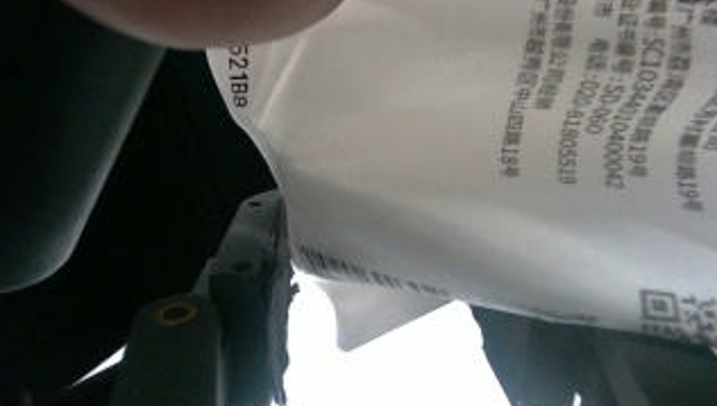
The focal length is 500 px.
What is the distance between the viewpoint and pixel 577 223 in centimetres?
6.8

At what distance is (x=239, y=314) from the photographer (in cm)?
7.6

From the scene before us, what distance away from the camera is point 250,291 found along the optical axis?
0.250 ft

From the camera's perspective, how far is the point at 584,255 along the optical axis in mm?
68

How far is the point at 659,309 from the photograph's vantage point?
0.215 feet

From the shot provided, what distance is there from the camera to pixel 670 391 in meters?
0.058

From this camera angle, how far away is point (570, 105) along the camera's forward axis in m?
0.070

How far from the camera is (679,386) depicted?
0.059 meters

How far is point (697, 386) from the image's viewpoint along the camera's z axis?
0.193 feet
